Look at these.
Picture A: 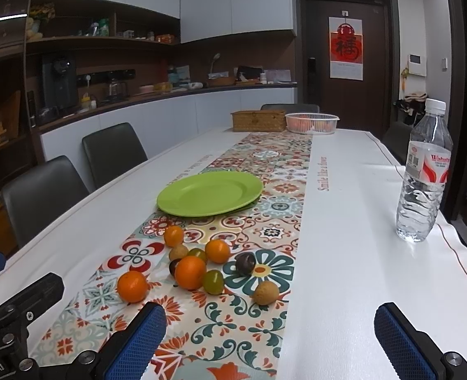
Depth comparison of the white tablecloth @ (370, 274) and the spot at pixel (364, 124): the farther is the spot at pixel (364, 124).
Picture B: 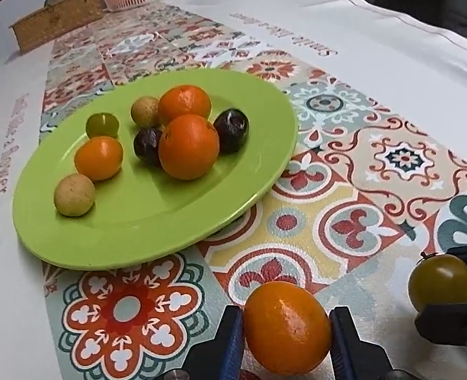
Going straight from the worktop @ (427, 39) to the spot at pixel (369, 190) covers 14.4 in.
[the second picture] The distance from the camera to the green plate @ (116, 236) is 7.1 in.
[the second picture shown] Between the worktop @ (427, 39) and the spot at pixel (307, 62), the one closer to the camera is the spot at pixel (307, 62).
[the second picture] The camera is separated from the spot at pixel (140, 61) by 16.4 in.
